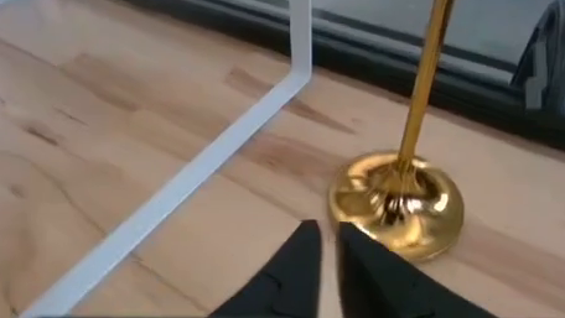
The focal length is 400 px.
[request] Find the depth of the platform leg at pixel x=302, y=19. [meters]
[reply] 0.250 m
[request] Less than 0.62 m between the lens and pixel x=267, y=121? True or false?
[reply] True
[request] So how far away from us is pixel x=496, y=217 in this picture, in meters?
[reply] 0.198 m
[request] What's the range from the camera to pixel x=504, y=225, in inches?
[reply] 7.7 in
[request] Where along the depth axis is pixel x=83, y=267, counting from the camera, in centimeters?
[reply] 19.2 cm
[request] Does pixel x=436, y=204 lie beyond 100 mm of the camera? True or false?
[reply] True
